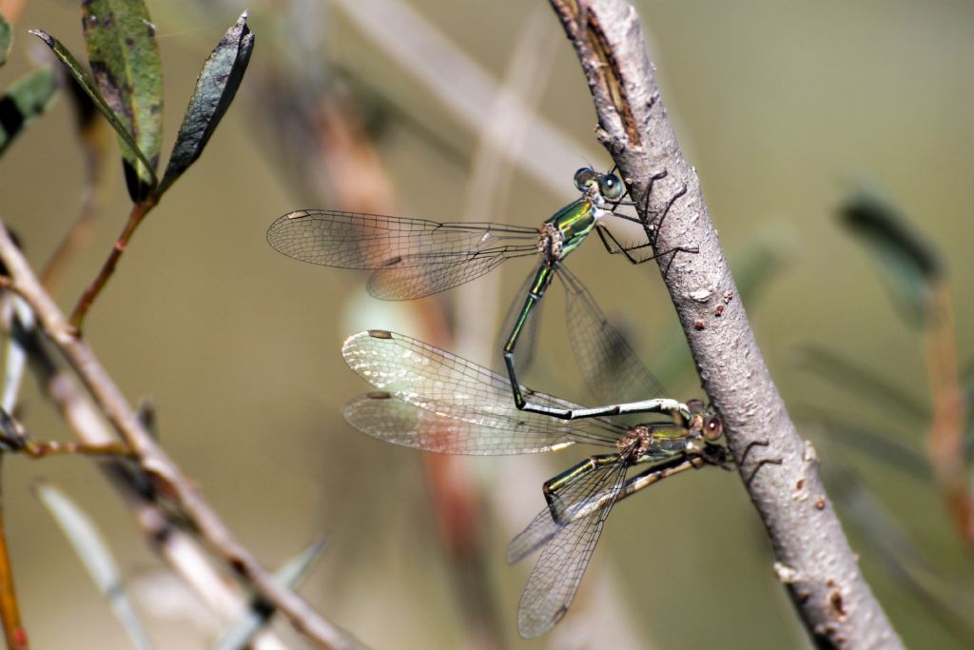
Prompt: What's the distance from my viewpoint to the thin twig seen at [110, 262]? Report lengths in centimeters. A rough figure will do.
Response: 10 centimeters

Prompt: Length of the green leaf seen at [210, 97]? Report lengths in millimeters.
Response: 16 millimeters

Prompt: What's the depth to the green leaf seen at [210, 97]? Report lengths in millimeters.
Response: 93 millimeters

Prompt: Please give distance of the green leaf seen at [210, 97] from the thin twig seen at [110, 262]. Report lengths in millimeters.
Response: 16 millimeters

